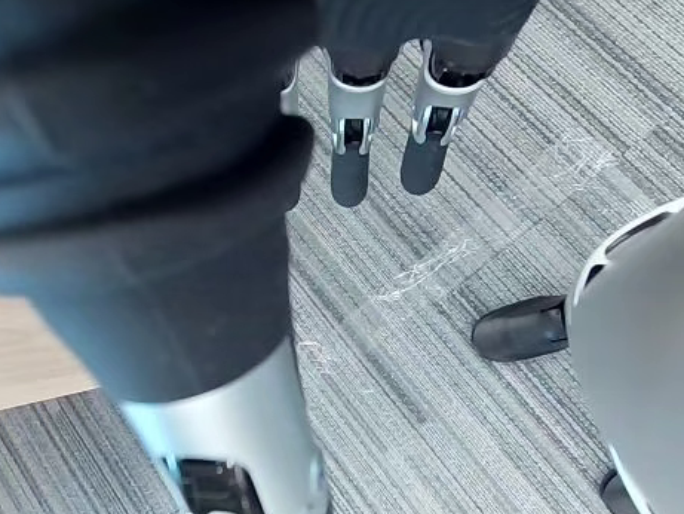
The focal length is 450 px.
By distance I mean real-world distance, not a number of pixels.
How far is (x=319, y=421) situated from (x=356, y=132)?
55.4cm

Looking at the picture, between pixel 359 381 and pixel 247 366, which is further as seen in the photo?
pixel 359 381

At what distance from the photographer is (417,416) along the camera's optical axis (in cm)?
60.1

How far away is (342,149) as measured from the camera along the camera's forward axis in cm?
16.1

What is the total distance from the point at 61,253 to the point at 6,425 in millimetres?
1020

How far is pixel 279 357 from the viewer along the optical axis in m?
0.059

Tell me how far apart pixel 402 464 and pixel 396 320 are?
0.196 meters

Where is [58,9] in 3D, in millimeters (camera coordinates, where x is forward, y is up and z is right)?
(34, 19, -21)

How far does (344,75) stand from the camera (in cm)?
12.8

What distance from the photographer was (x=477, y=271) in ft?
1.995

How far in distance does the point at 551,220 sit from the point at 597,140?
0.361 ft

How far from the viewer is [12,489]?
0.763 meters

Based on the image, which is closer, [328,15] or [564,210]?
[328,15]

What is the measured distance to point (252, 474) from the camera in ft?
0.193

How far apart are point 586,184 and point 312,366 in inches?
16.66

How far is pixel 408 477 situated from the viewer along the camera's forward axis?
0.593 meters

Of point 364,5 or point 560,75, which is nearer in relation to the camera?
point 364,5

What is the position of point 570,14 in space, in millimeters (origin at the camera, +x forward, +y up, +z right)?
(635, 306, 288)

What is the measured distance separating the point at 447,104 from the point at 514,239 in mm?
506

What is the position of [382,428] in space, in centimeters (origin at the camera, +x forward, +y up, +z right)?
(61.0, -23.8, 5.5)

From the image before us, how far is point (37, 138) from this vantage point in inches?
1.45
